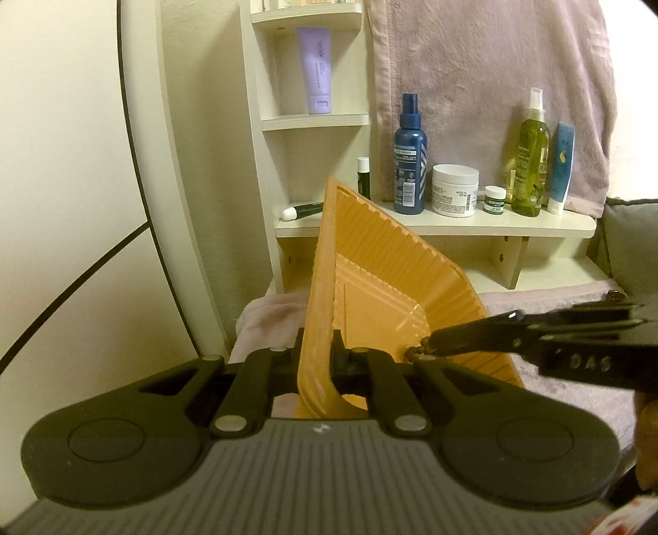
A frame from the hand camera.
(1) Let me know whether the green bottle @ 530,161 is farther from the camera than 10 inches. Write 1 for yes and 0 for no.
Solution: 1
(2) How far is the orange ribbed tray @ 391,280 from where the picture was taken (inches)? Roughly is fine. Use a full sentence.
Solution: The camera depth at the orange ribbed tray @ 391,280 is 14 inches.
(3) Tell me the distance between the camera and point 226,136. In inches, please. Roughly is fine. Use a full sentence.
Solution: The camera depth at point 226,136 is 16 inches.
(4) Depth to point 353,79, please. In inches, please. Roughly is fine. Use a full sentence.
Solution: Point 353,79 appears at a camera distance of 14 inches.
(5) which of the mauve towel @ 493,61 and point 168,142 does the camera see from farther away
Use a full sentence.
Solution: Comparing the mauve towel @ 493,61 with point 168,142, the object at greater depth is point 168,142.
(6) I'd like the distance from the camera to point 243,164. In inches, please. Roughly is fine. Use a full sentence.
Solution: The distance from the camera to point 243,164 is 17 inches.
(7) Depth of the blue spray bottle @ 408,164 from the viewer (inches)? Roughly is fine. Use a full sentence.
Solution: The estimated depth of the blue spray bottle @ 408,164 from the camera is 13 inches.
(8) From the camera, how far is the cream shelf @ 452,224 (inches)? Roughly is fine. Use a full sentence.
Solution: In this image, the depth of the cream shelf @ 452,224 is roughly 14 inches.
